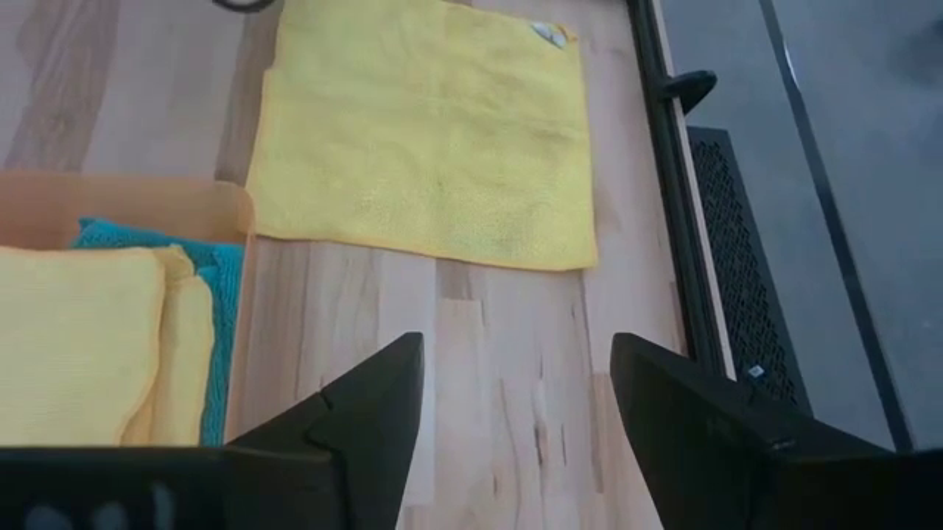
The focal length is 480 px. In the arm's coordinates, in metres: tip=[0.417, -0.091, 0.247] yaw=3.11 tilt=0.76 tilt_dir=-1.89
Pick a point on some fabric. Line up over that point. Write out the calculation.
Fabric: at (420, 156)
Spot straight below the gripper: (393, 417)
Offset right in the picture ~ 0.009 m
Offset up in the picture ~ 0.218 m
Picture right, in the arm's axes = (cos(yaw), sin(yaw)) = (cos(3.11), sin(3.11)) = (-1.000, 0.032)
Picture up, in the arm's axes = (-sin(yaw), cos(yaw)) = (-0.032, -1.000)
Move = offset right * picture right + offset up * picture up = 0.009 * (-1.000, 0.032) + 0.218 * (-0.032, -1.000) = (-0.016, -0.218) m
Goal = tip + move = (0.417, -0.091) + (-0.016, -0.218) = (0.401, -0.309) m
Distance to move = sqrt((-0.016)**2 + (-0.218)**2) = 0.219 m
Lined up before the move (within 0.02 m)? 0.219 >= 0.02, so no
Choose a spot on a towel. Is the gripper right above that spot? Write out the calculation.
Towel: at (214, 256)
Spot straight below the gripper: (393, 417)
Offset right in the picture ~ -0.128 m
Offset up in the picture ~ 0.096 m
Picture right, in the arm's axes = (cos(yaw), sin(yaw)) = (cos(3.11), sin(3.11)) = (-1.000, 0.032)
Picture up, in the arm's axes = (-sin(yaw), cos(yaw)) = (-0.032, -1.000)
Move = offset right * picture right + offset up * picture up = -0.128 * (-1.000, 0.032) + 0.096 * (-0.032, -1.000) = (0.125, -0.100) m
Goal = tip + move = (0.417, -0.091) + (0.125, -0.100) = (0.542, -0.191) m
Distance to move = sqrt(0.125**2 + (-0.100)**2) = 0.160 m
Lined up (within 0.02 m)? 0.160 >= 0.02, so no
